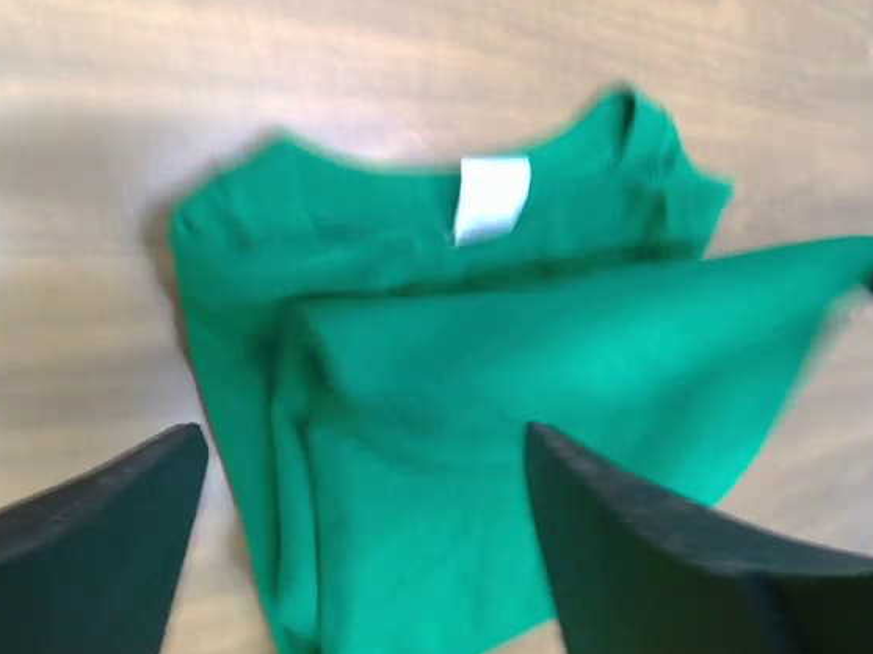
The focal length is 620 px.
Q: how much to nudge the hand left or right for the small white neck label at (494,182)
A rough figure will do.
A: Right by 5 centimeters
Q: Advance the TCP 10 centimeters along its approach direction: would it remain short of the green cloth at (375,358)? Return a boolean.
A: False
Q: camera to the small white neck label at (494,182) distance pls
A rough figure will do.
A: ~24 centimeters
